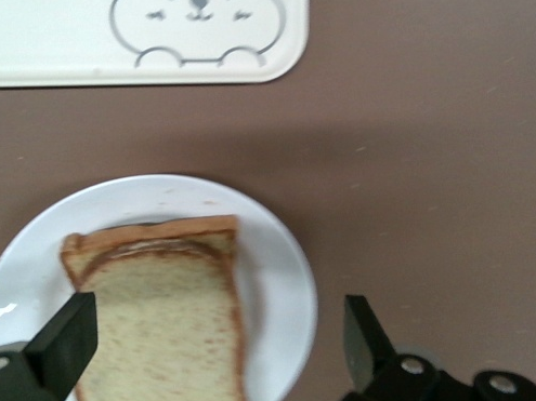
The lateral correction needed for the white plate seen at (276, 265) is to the right.
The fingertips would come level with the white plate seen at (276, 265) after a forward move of 134mm.
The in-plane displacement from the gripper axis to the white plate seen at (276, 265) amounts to 30mm to the right and 37mm down.
